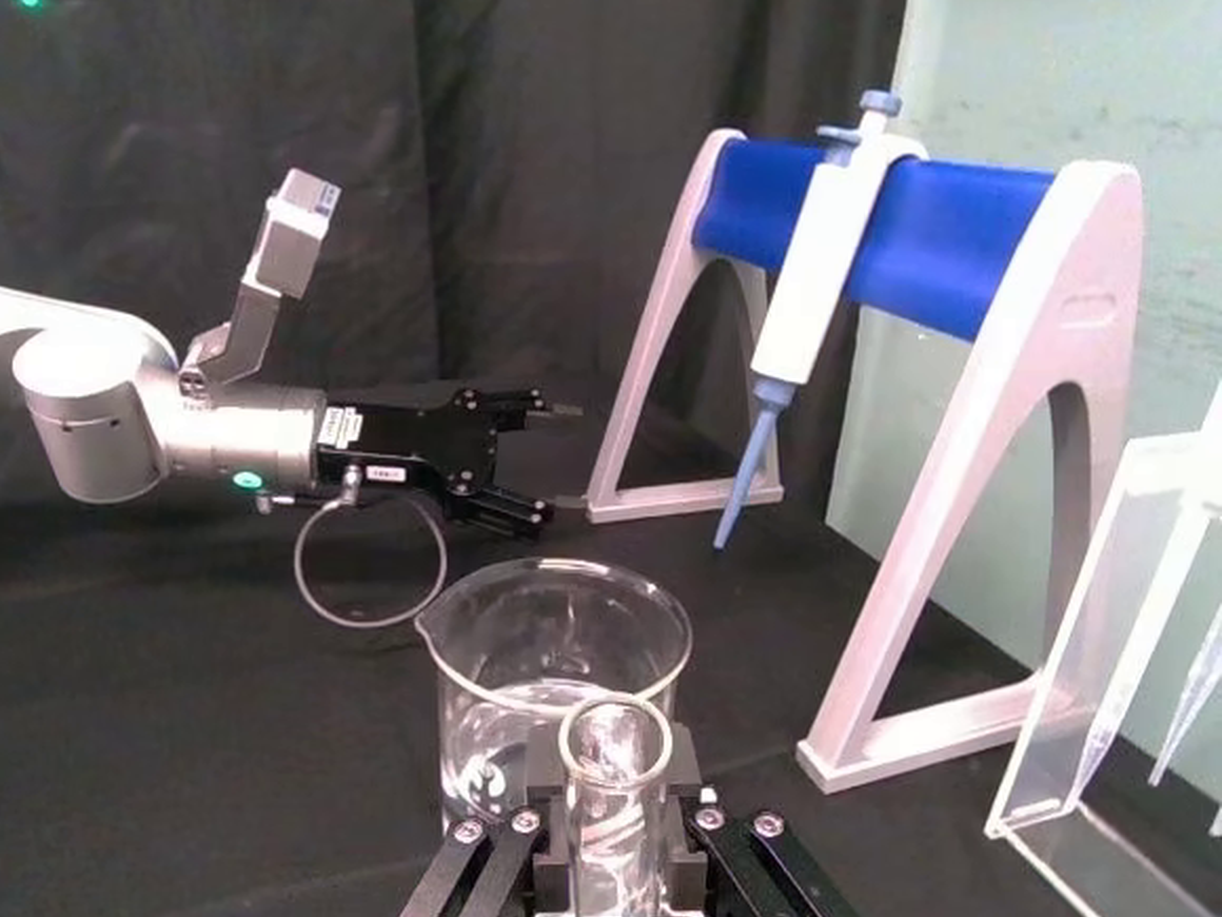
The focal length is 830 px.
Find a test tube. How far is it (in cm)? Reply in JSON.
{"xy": [616, 740], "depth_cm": 14.8}
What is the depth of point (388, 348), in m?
0.884
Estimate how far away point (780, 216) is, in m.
0.465
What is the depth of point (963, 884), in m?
0.346
